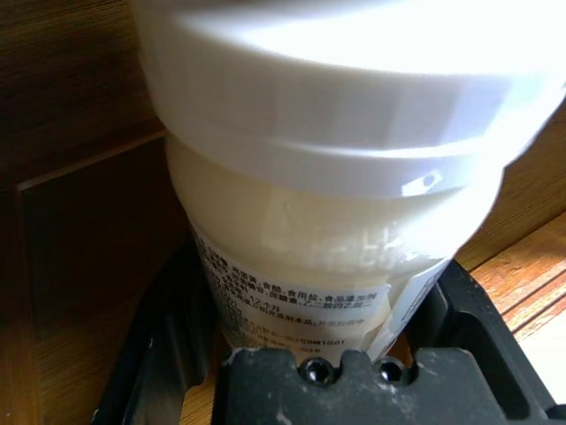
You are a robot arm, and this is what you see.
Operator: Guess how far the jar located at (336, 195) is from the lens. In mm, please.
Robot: approx. 52 mm
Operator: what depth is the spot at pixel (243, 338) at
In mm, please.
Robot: approx. 77 mm
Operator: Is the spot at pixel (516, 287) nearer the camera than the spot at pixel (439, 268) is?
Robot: nope
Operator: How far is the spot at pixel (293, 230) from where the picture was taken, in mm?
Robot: approx. 55 mm
